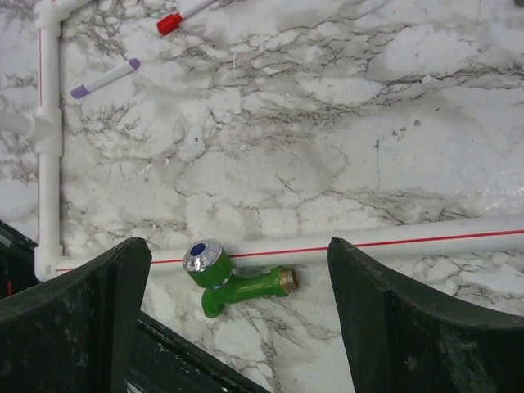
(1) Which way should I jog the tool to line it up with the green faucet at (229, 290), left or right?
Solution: left
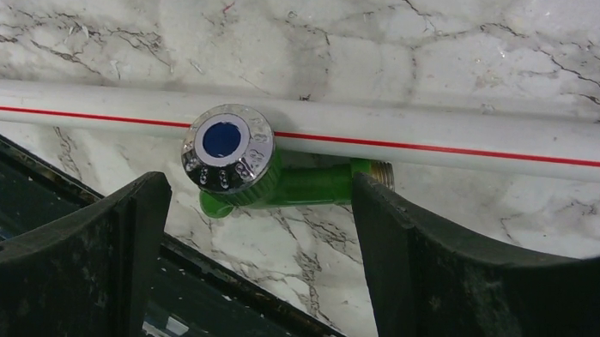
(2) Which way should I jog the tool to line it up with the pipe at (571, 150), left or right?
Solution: right
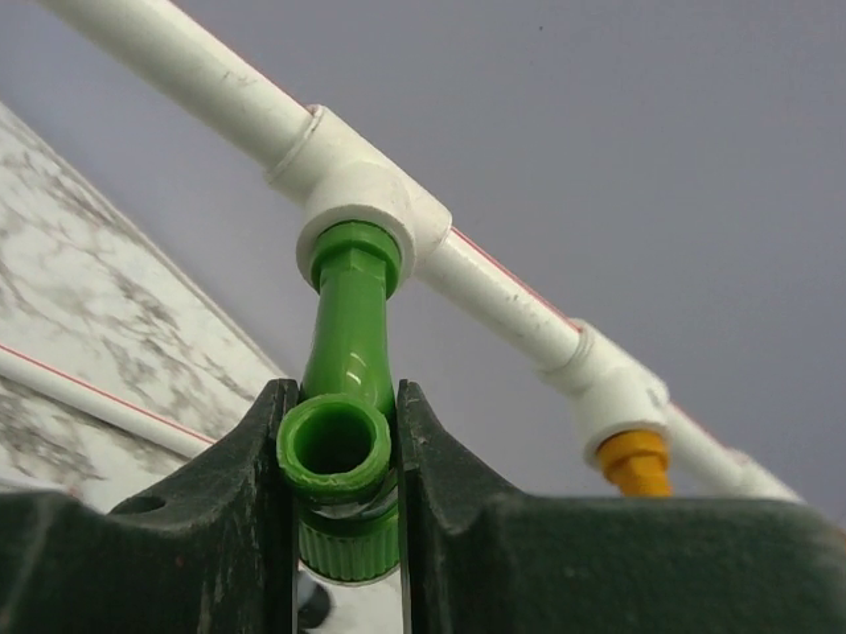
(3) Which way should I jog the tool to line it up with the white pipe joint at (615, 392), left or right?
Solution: right
